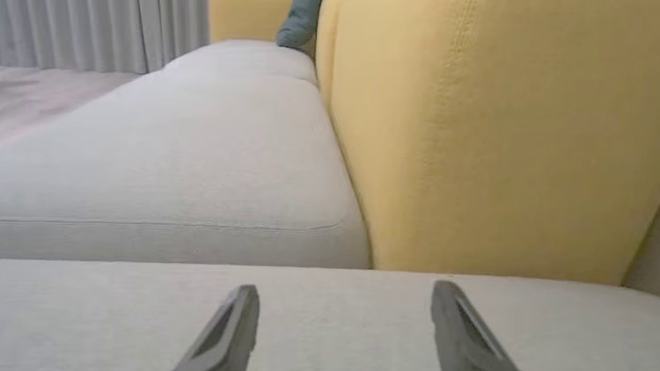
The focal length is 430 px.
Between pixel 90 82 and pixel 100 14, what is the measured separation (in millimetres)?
621

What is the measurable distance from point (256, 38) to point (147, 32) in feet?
4.210

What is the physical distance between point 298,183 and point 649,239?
443 mm

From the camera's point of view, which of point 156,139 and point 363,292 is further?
point 156,139

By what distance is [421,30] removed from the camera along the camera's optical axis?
1.541 ft

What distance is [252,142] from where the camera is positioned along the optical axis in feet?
2.365

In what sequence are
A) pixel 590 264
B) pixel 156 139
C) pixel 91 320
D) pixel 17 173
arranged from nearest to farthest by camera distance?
pixel 91 320 → pixel 590 264 → pixel 17 173 → pixel 156 139

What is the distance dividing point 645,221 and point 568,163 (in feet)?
0.466

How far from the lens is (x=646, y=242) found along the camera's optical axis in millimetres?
508

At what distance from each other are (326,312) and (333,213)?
10.90 inches

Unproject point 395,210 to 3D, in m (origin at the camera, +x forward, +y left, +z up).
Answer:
(0.516, -0.078, -0.030)

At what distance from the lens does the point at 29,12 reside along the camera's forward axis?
3.345 meters

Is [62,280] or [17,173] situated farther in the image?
[17,173]

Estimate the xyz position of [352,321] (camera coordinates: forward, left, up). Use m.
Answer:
(0.288, -0.015, -0.093)

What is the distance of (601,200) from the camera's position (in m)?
0.458

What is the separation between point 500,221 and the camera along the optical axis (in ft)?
1.502

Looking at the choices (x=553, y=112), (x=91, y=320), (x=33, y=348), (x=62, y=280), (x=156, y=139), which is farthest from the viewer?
(x=156, y=139)

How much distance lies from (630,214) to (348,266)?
326 millimetres

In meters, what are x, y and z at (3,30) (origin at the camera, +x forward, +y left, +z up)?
(3.373, 2.372, 1.121)

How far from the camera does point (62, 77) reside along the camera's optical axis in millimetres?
3162

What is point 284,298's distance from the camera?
1.027 ft

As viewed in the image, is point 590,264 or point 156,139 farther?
point 156,139

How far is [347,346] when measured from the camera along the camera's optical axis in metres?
0.259
